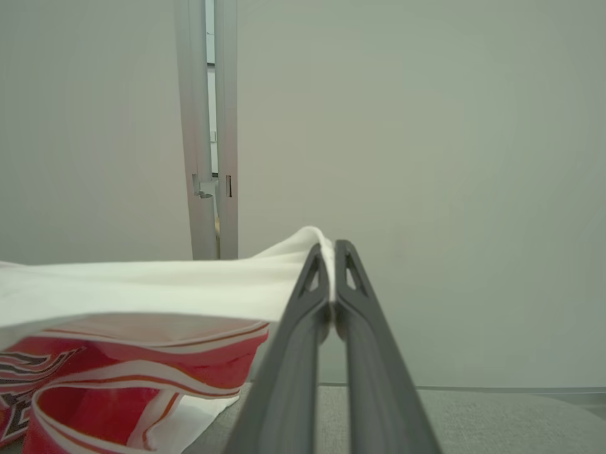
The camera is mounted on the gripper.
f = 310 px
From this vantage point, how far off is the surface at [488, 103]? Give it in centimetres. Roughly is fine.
That's 46 cm.

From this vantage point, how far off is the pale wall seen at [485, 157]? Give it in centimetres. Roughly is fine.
That's 49 cm.

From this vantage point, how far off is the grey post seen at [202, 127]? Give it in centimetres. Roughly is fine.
That's 48 cm.

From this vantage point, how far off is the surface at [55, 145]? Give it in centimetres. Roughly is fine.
That's 49 cm.

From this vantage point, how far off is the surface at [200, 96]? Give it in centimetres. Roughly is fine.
That's 47 cm.

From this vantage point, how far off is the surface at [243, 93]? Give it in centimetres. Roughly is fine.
That's 47 cm.

